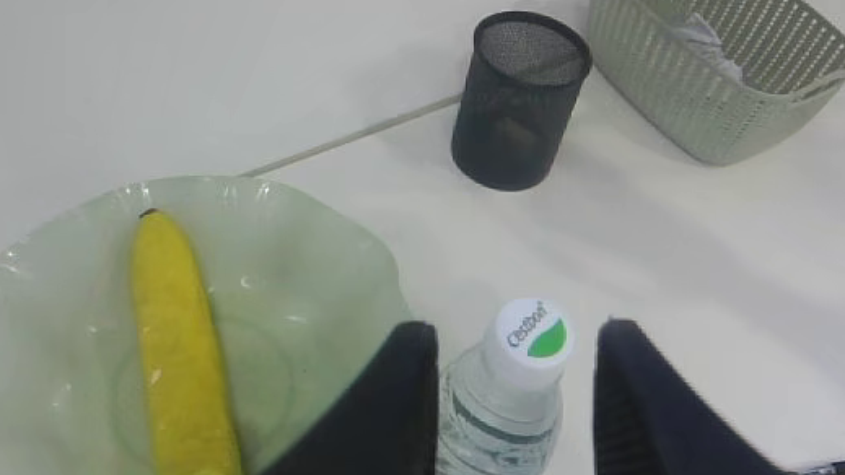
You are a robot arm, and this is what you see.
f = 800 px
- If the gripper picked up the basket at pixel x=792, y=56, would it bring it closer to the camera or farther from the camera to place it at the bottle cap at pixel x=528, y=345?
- closer
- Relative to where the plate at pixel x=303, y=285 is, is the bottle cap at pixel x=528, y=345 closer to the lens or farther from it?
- closer
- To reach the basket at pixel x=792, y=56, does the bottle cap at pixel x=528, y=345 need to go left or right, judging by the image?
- right
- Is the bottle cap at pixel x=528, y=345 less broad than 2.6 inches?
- yes
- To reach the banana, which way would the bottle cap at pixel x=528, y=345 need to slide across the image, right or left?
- left
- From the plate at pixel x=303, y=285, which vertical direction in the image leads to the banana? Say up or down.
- down
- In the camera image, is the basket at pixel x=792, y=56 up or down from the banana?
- up
